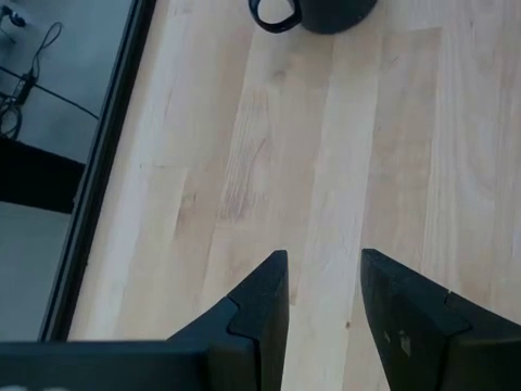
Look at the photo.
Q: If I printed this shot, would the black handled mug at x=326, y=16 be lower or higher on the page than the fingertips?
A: higher
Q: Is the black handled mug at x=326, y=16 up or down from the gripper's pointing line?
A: up
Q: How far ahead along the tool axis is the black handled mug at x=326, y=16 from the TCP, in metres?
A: 0.263
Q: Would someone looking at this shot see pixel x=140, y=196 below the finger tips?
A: no
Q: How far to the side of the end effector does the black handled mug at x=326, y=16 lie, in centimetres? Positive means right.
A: +2.2
